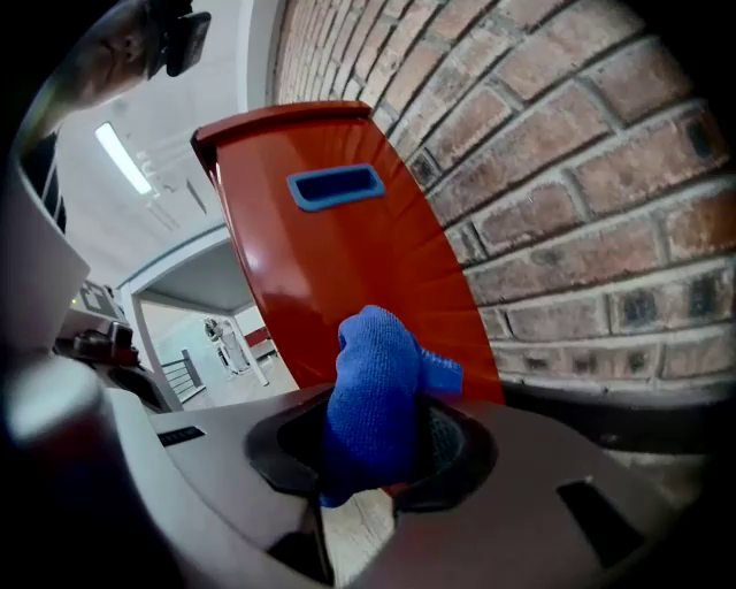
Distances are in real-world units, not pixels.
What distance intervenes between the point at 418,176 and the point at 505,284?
0.611 feet

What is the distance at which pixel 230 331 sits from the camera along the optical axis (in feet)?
10.326

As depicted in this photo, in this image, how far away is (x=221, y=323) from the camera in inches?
121.42

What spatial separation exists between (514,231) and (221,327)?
14.972ft

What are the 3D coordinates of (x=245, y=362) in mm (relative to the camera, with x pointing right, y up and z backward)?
(-2822, -1513, -3279)

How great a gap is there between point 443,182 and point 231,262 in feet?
2.706

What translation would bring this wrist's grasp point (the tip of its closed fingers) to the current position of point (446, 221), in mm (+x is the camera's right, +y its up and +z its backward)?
(109, 154, -107)

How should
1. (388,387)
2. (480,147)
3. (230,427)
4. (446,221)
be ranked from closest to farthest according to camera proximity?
(230,427), (388,387), (480,147), (446,221)

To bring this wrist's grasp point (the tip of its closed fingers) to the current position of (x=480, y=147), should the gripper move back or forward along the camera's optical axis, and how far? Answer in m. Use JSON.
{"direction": "forward", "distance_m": 0.025}

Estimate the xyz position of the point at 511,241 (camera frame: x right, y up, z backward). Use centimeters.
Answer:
(15.1, 5.9, -15.3)

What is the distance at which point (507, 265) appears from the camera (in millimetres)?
167

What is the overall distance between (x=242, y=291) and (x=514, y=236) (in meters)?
1.414

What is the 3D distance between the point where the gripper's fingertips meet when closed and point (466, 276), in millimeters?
199

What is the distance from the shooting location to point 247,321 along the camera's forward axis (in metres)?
3.978

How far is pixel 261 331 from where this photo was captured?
4.103 meters

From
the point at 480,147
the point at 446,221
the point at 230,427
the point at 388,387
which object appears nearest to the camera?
the point at 230,427

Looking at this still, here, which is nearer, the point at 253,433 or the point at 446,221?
the point at 253,433

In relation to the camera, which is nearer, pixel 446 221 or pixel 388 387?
pixel 388 387

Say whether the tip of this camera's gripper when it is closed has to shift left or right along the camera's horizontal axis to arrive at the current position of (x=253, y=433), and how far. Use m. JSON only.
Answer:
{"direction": "left", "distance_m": 0.033}

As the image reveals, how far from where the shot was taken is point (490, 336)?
8.79 inches

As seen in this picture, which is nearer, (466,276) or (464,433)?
(464,433)

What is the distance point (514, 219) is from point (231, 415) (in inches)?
10.04

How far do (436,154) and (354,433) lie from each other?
277mm

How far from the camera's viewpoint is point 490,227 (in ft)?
0.549

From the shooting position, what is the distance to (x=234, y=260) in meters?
0.627

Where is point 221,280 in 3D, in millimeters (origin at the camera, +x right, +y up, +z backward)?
(-763, 81, -726)

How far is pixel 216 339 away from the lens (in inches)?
119.47
